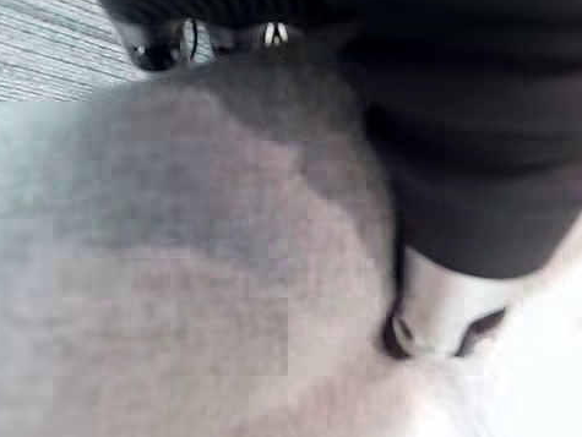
- In this picture, how far from the camera is the cushion at column 140, row 311, in centimeters? Just the number.
= 5.7
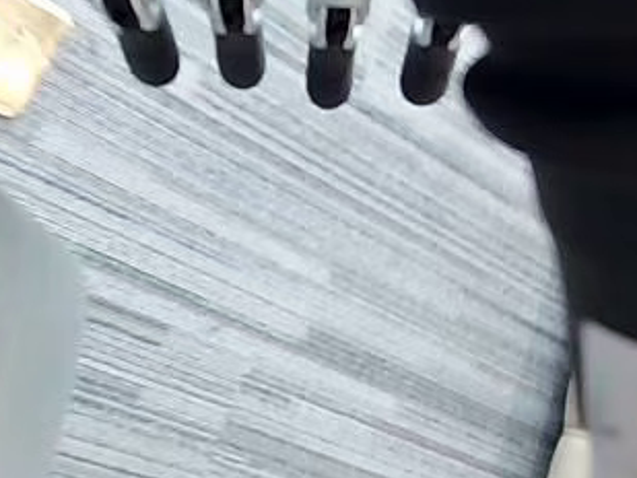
- In this picture, how far from the camera is the spot at pixel column 221, row 322, in centimeters? Just the number.
= 57.1
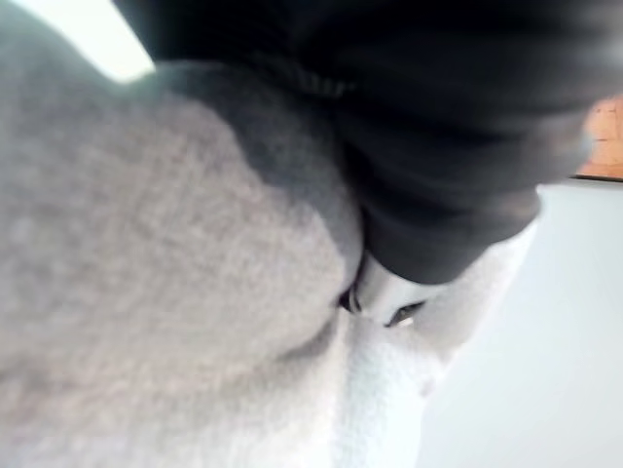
- In this picture, how far from the camera is the grey cloth at column 145, row 292, in centimeters? Just the number.
= 5.5
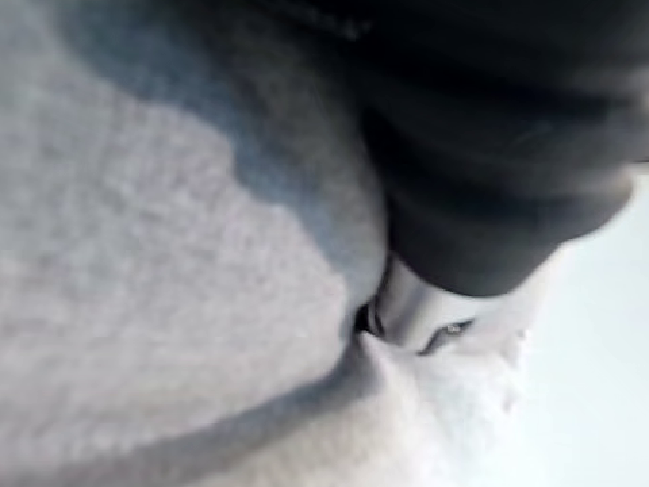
- In this picture, how far from the camera is the grey fabric at column 83, row 311, in centimeters? Just the number.
= 5.2
